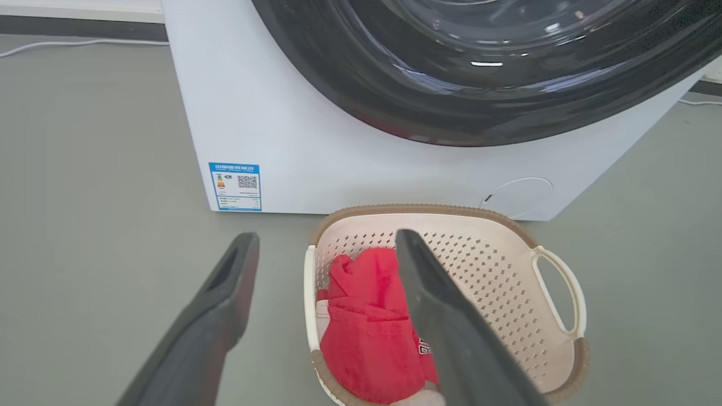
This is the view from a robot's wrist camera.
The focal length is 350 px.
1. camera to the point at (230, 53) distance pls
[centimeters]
31.4 centimeters.
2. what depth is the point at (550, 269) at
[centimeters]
60.7 centimeters.
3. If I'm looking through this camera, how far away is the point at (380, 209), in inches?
17.1 inches.
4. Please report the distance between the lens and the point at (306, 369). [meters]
0.444 meters.
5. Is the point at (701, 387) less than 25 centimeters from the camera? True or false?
False.
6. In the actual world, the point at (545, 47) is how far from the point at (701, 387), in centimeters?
58.4 centimeters.
